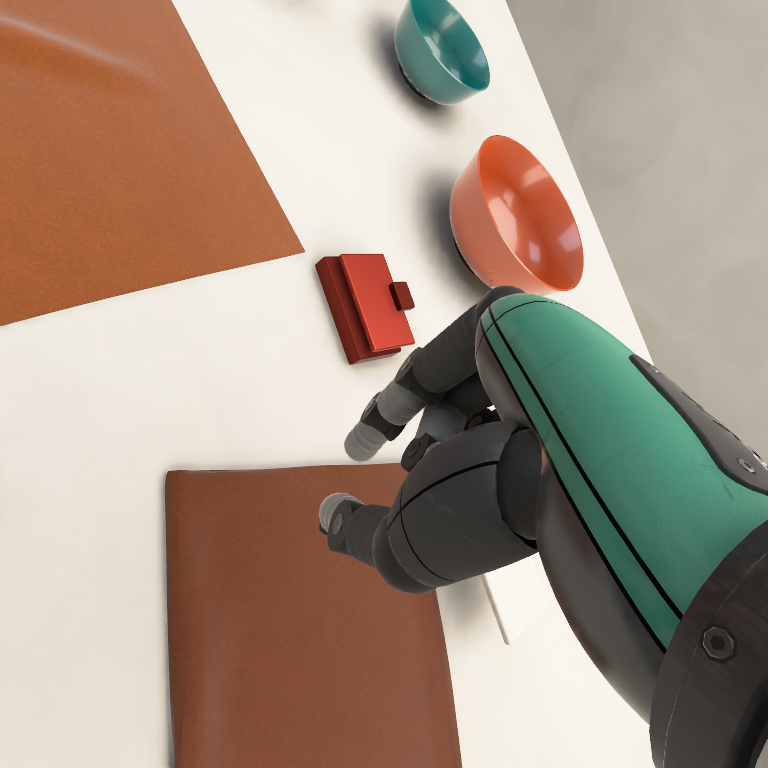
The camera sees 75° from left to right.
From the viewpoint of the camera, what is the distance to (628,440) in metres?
0.08

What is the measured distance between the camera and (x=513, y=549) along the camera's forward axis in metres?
0.10

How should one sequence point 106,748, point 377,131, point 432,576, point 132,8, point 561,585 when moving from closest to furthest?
point 561,585, point 432,576, point 106,748, point 132,8, point 377,131

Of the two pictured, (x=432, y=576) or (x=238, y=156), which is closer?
(x=432, y=576)

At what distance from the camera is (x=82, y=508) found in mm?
264

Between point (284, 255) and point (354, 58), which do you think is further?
point (354, 58)

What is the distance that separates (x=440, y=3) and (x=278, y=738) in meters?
0.73

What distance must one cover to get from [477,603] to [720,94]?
9.199 feet

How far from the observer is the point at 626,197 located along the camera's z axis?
2.64 m

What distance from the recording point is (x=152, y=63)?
1.229 ft

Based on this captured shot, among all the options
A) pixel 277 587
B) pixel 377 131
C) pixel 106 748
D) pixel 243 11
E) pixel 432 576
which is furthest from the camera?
pixel 377 131

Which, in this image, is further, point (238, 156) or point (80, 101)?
point (238, 156)

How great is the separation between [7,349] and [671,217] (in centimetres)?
289.9

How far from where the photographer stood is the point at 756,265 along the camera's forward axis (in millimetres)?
2309

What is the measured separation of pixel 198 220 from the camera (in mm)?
360

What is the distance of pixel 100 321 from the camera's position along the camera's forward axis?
11.73 inches

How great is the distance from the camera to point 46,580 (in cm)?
24.6

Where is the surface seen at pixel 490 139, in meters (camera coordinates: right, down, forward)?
(0.109, -0.250, 0.514)

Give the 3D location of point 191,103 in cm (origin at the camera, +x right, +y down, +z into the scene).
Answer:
(-14.8, -21.6, 38.7)

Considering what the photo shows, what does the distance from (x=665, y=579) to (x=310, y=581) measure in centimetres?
29.4

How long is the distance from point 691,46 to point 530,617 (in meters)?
2.93

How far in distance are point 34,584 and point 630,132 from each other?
3.07m

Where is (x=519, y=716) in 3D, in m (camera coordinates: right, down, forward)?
(0.112, 0.274, 0.415)
